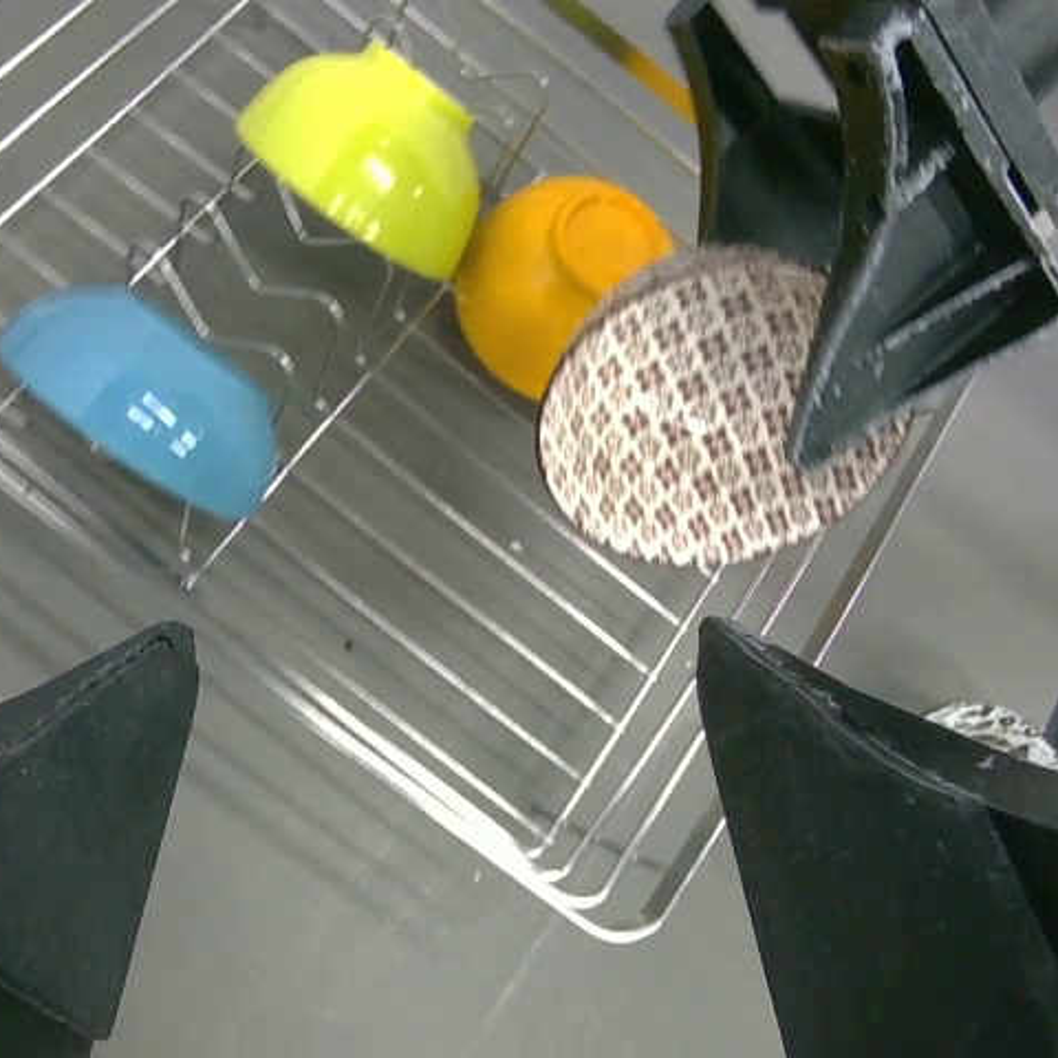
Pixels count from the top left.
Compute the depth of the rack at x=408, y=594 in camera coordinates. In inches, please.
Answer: 16.2 in
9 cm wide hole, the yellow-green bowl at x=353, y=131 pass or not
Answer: yes
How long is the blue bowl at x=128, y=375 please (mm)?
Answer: 104 mm
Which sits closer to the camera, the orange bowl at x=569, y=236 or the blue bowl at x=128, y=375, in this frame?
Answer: the blue bowl
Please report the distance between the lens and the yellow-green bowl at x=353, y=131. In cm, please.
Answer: 33.0 cm
